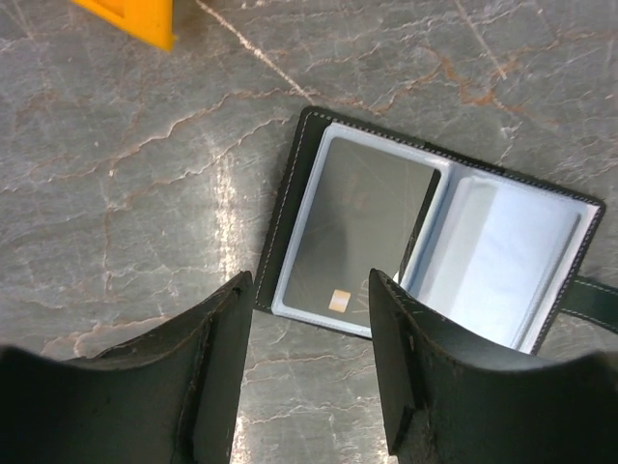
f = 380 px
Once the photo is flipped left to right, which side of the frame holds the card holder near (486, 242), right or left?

left

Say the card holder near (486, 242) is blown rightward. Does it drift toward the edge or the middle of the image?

the edge

